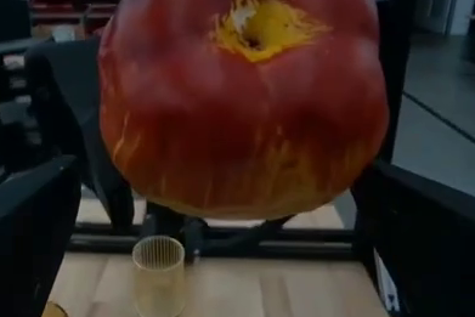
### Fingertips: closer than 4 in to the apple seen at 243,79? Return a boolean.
true

